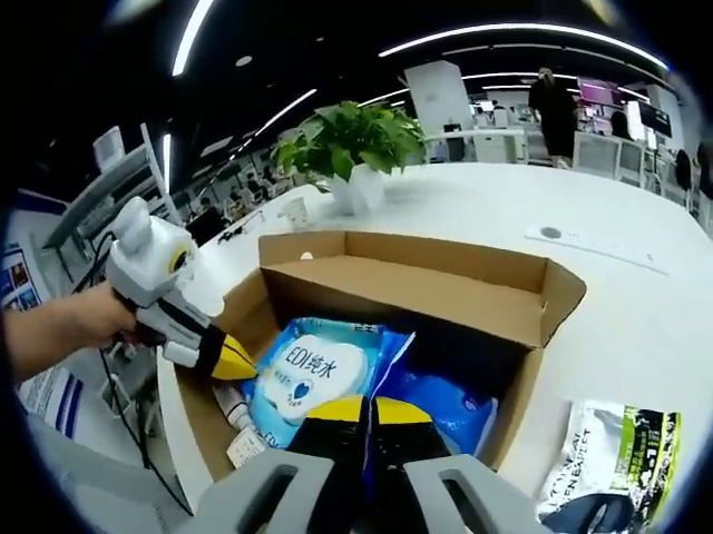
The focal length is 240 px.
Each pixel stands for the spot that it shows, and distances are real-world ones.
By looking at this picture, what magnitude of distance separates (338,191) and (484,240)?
0.391 metres

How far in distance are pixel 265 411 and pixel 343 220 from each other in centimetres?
51.5

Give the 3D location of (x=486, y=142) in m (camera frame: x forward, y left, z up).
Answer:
(2.208, -1.447, 1.738)

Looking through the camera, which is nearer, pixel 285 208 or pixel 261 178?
pixel 285 208

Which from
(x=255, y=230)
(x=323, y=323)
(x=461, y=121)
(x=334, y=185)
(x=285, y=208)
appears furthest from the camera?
(x=461, y=121)

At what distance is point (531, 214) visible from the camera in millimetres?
362

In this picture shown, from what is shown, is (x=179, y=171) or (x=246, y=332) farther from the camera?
(x=179, y=171)

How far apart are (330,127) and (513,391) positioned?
1.725ft

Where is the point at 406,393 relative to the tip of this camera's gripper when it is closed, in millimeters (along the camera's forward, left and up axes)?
(4, -13, -10)

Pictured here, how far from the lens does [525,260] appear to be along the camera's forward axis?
0.208 meters

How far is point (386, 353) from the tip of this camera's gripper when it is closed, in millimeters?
17

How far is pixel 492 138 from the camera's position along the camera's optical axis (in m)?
2.115

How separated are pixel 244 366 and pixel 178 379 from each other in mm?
69

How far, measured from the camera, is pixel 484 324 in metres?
0.119

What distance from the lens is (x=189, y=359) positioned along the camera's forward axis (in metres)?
0.150

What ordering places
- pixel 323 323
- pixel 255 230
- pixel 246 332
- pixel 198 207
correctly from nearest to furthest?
pixel 323 323 → pixel 246 332 → pixel 255 230 → pixel 198 207

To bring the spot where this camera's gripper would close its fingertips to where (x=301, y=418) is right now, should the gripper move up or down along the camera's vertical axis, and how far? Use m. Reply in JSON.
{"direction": "down", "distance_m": 0.033}

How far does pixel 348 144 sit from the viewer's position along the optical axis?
45.1 cm

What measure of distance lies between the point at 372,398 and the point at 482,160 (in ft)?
10.305

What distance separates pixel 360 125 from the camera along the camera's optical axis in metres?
0.436

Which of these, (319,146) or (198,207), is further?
(198,207)

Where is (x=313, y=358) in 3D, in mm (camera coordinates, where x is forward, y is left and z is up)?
(177, 42, -58)

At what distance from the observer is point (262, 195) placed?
16.174ft

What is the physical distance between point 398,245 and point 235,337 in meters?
0.244

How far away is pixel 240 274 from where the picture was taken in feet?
1.753

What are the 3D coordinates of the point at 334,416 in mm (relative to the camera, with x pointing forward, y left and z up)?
(84, 13, -53)

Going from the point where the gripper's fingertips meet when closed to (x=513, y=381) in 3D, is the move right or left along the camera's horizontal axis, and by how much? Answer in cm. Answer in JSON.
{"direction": "right", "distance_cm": 6.5}
